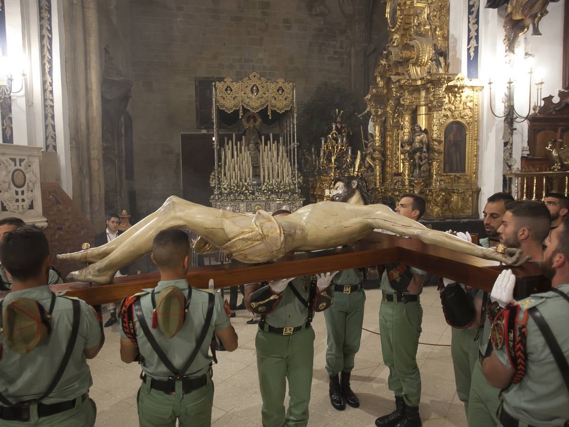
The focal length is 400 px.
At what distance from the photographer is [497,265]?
1961mm

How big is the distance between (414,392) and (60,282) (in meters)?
2.78

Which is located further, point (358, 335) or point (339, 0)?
point (339, 0)

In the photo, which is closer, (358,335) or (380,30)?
(358,335)

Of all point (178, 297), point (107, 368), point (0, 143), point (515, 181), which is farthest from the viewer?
point (515, 181)

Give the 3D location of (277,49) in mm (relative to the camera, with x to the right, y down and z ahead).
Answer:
(-254, -5962, 14615)

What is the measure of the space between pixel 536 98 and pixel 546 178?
156 cm

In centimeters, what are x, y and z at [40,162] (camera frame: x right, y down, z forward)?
(-398, -83, 648)

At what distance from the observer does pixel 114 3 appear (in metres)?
11.0

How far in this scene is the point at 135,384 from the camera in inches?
156

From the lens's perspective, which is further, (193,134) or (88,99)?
(193,134)

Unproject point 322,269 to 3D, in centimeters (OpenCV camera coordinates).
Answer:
(22, 33, 235)

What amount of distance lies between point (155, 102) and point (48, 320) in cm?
1306

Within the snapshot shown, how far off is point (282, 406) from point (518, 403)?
1499mm

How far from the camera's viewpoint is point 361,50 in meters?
15.4

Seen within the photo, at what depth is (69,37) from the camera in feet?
26.9

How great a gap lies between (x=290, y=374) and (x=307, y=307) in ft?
1.50

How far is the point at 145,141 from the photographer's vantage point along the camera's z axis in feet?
44.4

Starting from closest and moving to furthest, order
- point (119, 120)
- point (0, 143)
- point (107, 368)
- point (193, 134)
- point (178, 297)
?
point (178, 297) → point (107, 368) → point (0, 143) → point (119, 120) → point (193, 134)

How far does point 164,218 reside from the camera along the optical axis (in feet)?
7.66

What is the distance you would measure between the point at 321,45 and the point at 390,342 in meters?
13.7

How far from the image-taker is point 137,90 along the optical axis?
1345 cm

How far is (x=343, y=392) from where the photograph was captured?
143 inches
